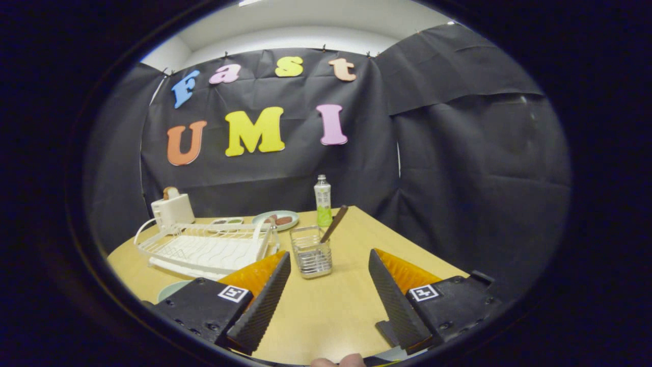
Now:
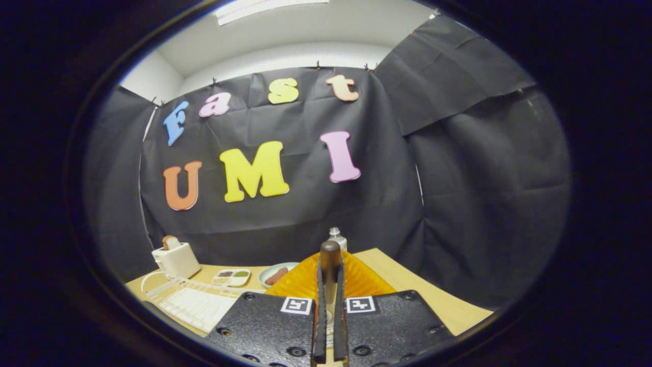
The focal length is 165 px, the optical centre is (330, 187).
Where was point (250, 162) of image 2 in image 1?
[253, 122]
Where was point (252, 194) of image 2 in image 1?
[251, 150]
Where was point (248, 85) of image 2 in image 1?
[258, 59]
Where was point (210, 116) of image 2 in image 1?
[219, 83]
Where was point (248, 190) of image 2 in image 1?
[248, 146]
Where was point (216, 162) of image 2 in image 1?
[221, 122]
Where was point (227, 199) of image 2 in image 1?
[227, 153]
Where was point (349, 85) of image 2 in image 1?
[349, 68]
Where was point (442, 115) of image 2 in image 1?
[426, 103]
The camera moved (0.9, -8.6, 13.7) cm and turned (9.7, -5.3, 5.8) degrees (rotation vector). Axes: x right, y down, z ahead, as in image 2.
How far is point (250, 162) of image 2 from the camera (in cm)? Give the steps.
In image 1: (253, 122)
Lens distortion: too large to triangulate
Depth ≈ 76.2 cm
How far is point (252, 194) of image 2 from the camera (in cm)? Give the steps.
In image 1: (251, 150)
Lens distortion: too large to triangulate
Depth ≈ 74.2 cm
